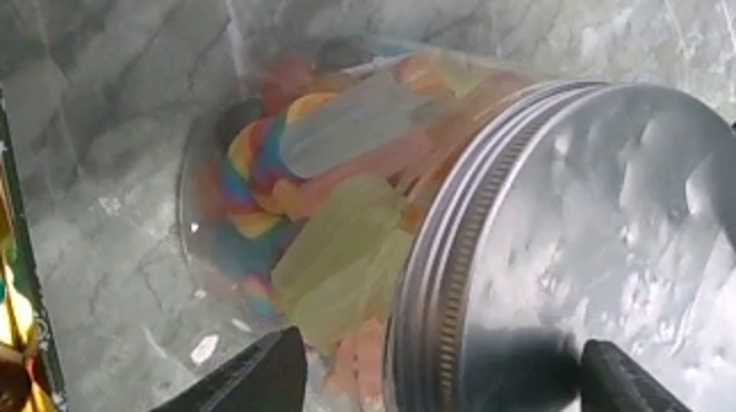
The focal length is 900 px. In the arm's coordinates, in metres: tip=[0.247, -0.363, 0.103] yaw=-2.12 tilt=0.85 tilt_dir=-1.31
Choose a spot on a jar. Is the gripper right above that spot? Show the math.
Jar: pixel (454, 219)
Where the gripper would land: (437, 355)
Gap right in the image ≈ 0.002 m
Gap up in the image ≈ 0.024 m
Image right, in the arm's axes = (cos(yaw), sin(yaw)) = (cos(-2.12), sin(-2.12)) = (-0.522, -0.853)
Image up, in the arm's axes = (-sin(yaw), cos(yaw)) = (0.853, -0.522)
Move = gap right · image right + gap up · image up = 0.002 · (-0.522, -0.853) + 0.024 · (0.853, -0.522) = (0.019, -0.014) m
New position = tip + move = (0.247, -0.363) + (0.019, -0.014) = (0.266, -0.377) m
Length of the move = √(0.019² + (-0.014)²) = 0.024 m
Lined up (within 0.02 m)? 0.024 ≥ 0.02, so no
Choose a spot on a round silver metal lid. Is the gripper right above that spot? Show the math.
Round silver metal lid: pixel (595, 210)
Where the gripper would land: (437, 355)
Gap right in the image ≈ 0.023 m
Gap up in the image ≈ 0.024 m
Image right, in the arm's axes = (cos(yaw), sin(yaw)) = (cos(-2.12), sin(-2.12)) = (-0.522, -0.853)
Image up, in the arm's axes = (-sin(yaw), cos(yaw)) = (0.853, -0.522)
Move = gap right · image right + gap up · image up = 0.023 · (-0.522, -0.853) + 0.024 · (0.853, -0.522) = (0.008, -0.032) m
New position = tip + move = (0.247, -0.363) + (0.008, -0.032) = (0.255, -0.395) m
Length of the move = √(0.008² + (-0.032)²) = 0.033 m
Lined up (within 0.02 m)? 0.033 ≥ 0.02, so no
